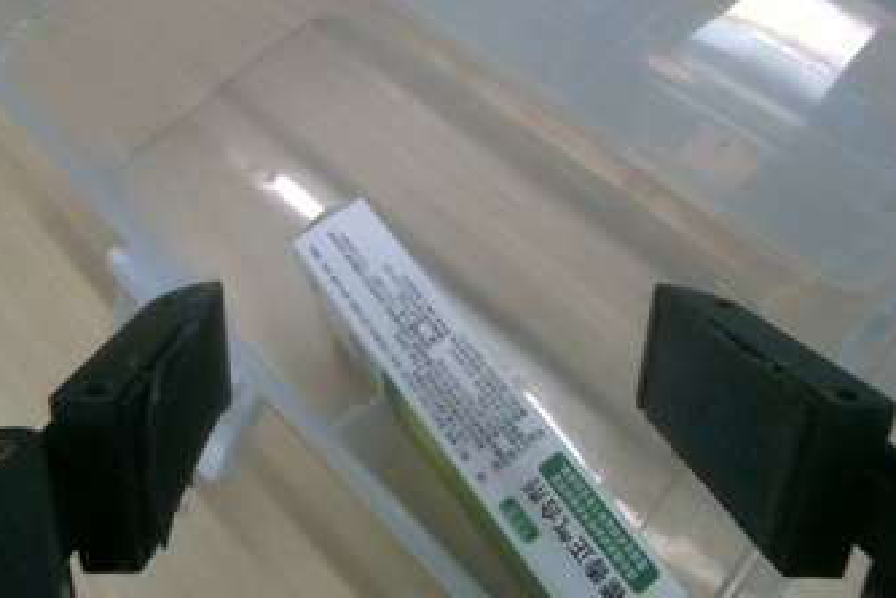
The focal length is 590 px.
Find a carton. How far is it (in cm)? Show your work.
Position in the image: (443, 357)
Edges: (443, 453), (518, 393)
Size in the image = √((518 - 443)² + (453 - 393)²) = 96 px
Actual size ≈ 2.6 cm
Depth = focal length · actual size / size in the image = 590 · 2.6 / 96 = 16.0 cm
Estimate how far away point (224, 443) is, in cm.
18.3
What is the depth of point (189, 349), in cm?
8.2
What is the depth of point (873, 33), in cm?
32.3
